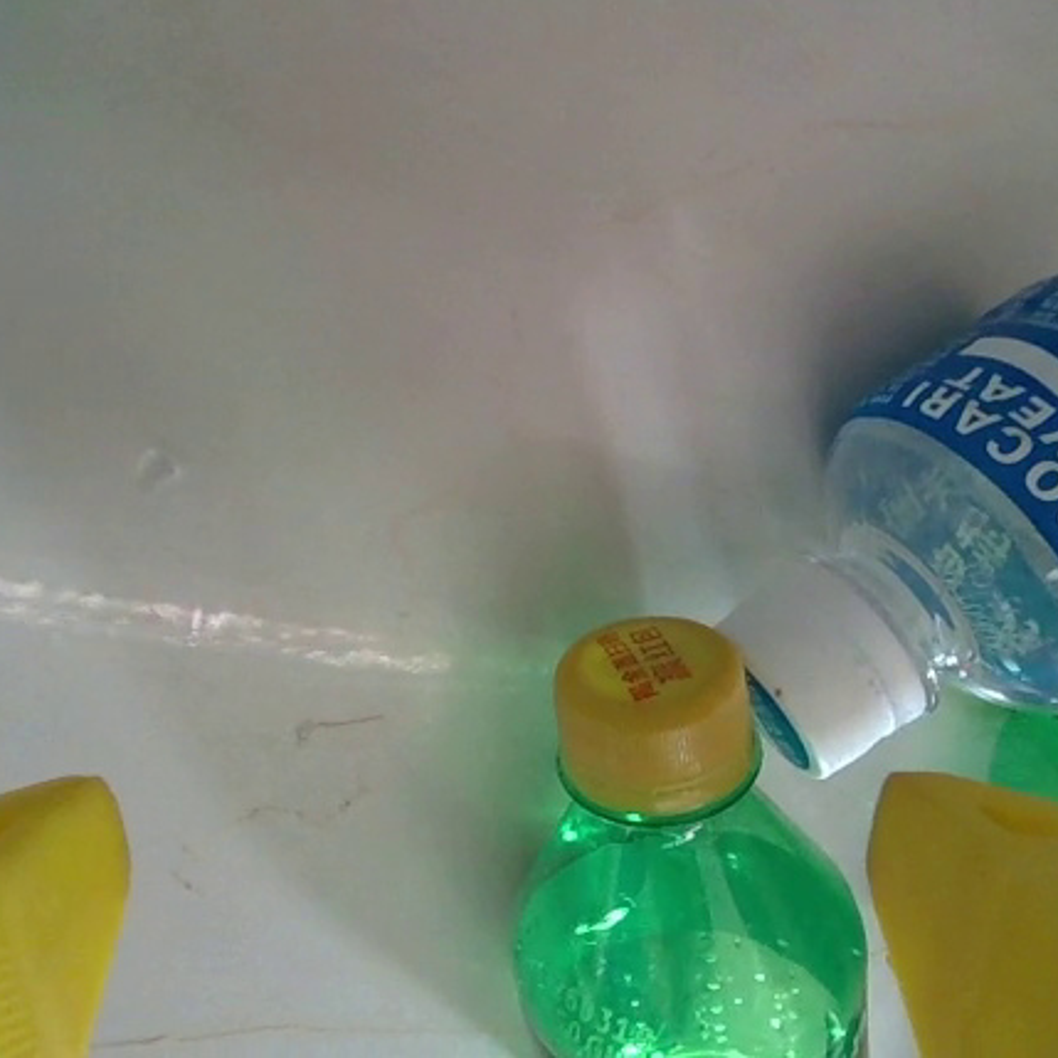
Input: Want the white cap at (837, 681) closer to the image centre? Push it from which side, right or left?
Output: right
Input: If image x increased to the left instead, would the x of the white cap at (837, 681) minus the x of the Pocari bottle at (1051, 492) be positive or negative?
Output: positive
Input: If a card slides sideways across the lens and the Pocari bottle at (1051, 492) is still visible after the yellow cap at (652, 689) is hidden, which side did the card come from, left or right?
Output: left
